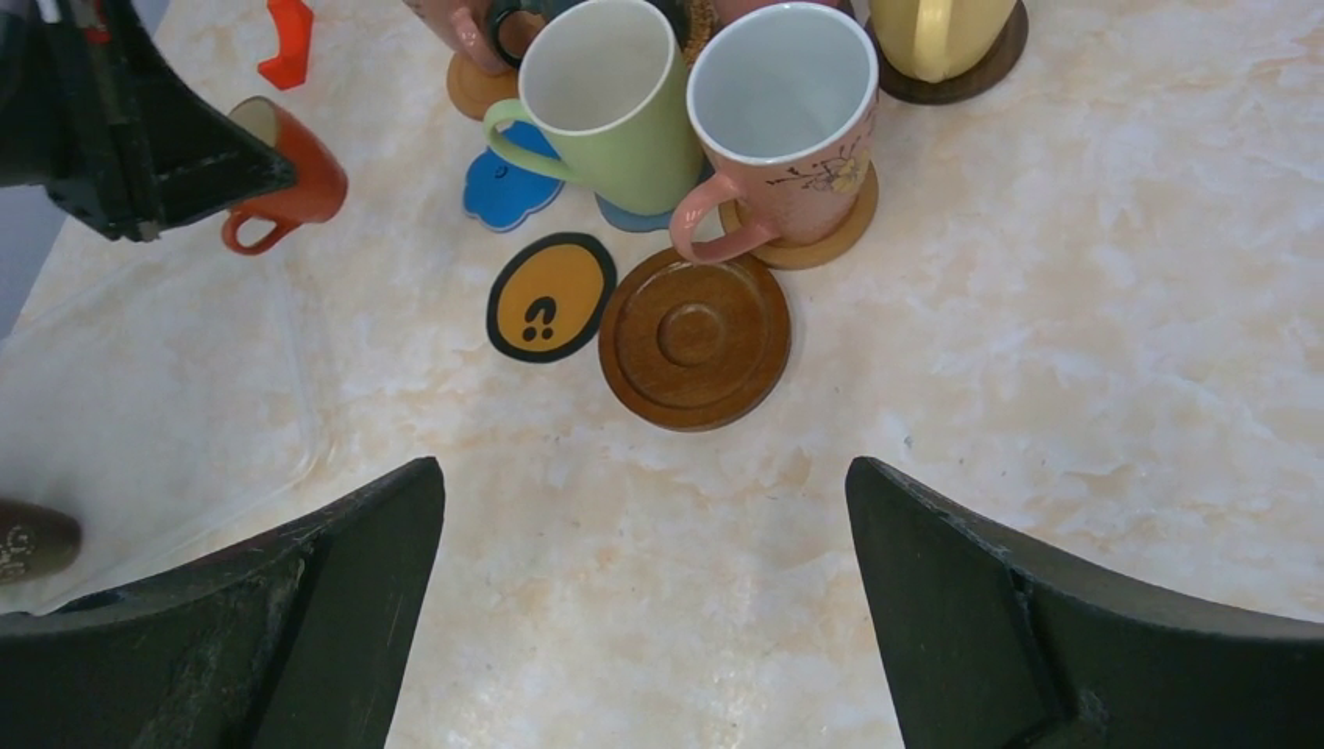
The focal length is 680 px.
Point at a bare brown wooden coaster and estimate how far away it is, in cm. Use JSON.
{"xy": [697, 319], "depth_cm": 38.4}
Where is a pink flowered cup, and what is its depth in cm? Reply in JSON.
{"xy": [784, 77], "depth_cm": 32.7}
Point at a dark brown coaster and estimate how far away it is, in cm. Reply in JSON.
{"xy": [985, 69], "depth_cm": 37.3}
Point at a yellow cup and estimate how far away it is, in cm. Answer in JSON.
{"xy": [936, 31], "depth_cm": 29.1}
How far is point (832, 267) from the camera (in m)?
0.375
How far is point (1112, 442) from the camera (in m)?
0.311
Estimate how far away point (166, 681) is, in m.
0.064
